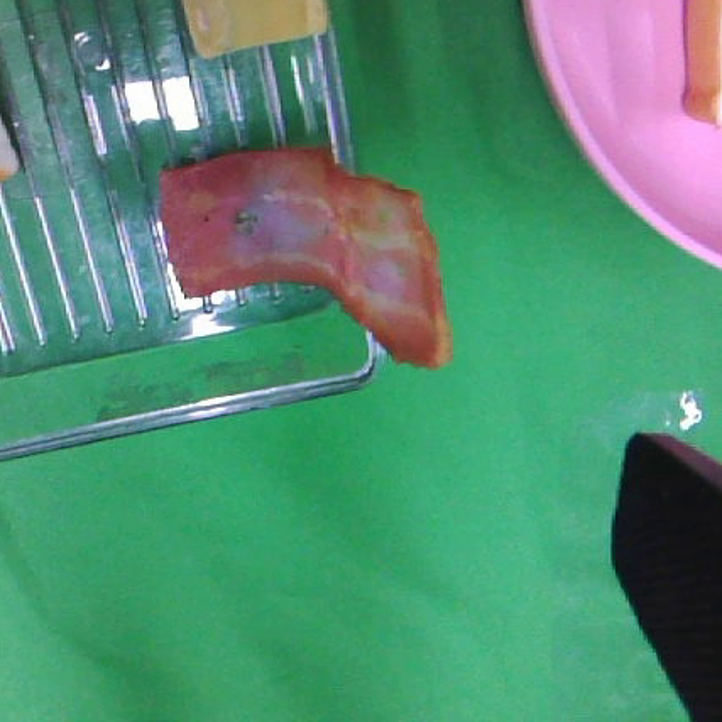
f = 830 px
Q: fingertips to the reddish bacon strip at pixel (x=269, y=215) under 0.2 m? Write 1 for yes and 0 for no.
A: 1
